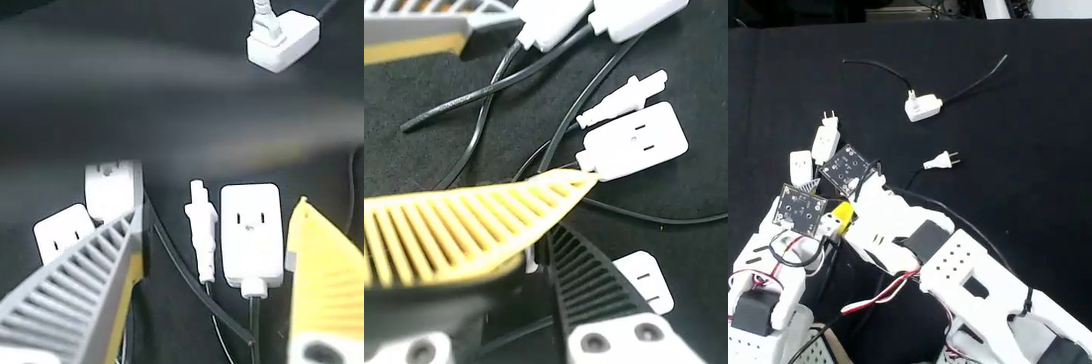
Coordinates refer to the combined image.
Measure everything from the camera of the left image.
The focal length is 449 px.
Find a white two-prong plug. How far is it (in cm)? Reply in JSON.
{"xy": [202, 224], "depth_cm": 23.0}
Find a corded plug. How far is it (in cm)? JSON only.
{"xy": [260, 8], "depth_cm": 28.6}
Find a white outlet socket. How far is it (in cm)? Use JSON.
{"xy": [251, 230], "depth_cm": 22.1}
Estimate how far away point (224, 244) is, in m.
0.22
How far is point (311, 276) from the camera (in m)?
0.10
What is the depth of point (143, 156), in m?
0.29
